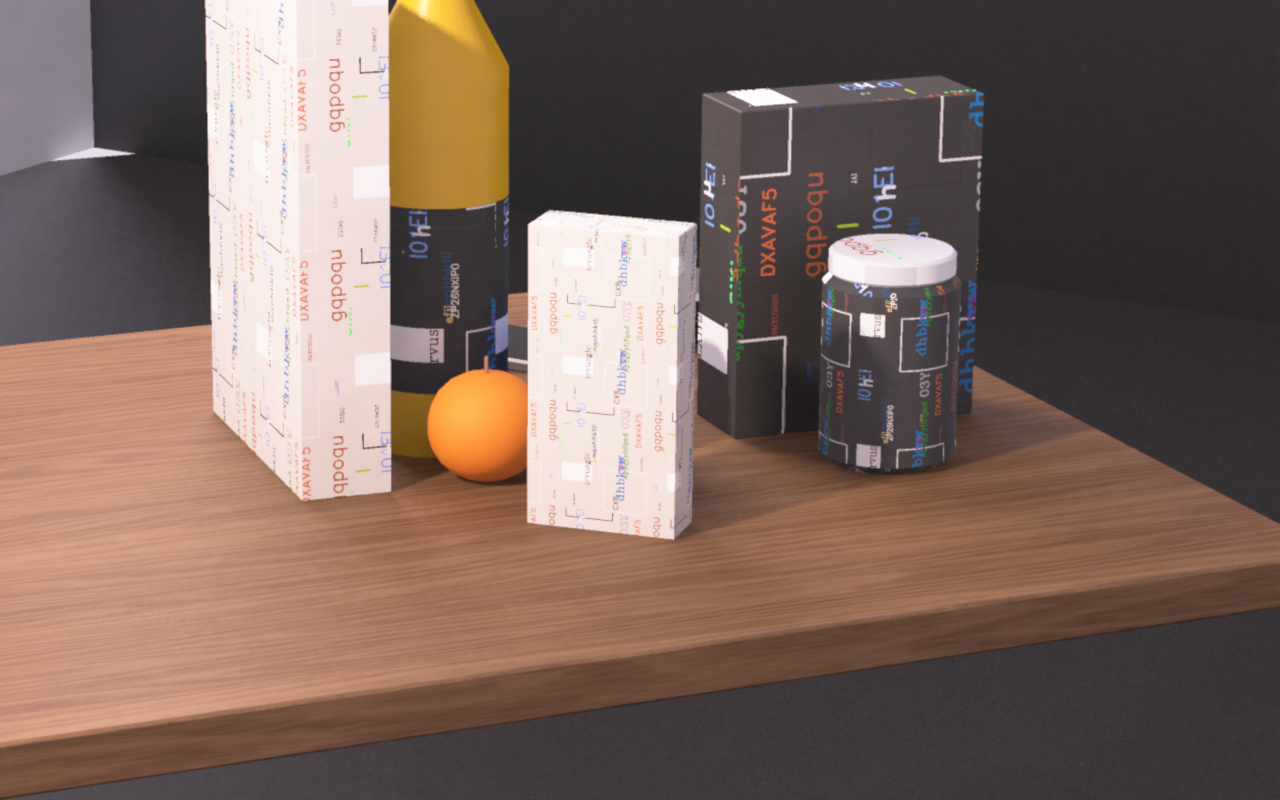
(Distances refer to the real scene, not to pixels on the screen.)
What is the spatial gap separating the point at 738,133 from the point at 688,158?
4.089 m

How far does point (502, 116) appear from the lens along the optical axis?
7.553 ft

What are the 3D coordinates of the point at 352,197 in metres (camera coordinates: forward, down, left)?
(2.207, -0.116, 0.165)

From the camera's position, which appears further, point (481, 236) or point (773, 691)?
point (773, 691)

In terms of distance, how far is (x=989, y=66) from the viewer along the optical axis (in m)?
6.090

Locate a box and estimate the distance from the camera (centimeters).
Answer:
(806,202), 235.3 centimeters

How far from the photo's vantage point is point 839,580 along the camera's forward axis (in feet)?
6.968

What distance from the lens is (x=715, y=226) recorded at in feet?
7.781

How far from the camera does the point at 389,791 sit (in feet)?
13.376

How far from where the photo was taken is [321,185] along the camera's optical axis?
219.8cm

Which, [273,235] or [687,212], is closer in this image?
[273,235]

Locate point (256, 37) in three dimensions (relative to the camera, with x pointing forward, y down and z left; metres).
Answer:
(2.248, -0.212, 0.224)

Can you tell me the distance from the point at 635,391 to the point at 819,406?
0.655 ft

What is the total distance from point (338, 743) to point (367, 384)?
0.344 metres

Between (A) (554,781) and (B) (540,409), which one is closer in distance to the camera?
(B) (540,409)

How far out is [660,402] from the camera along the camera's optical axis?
2167 millimetres

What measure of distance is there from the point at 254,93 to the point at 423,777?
194.3 cm

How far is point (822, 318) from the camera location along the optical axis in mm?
2317
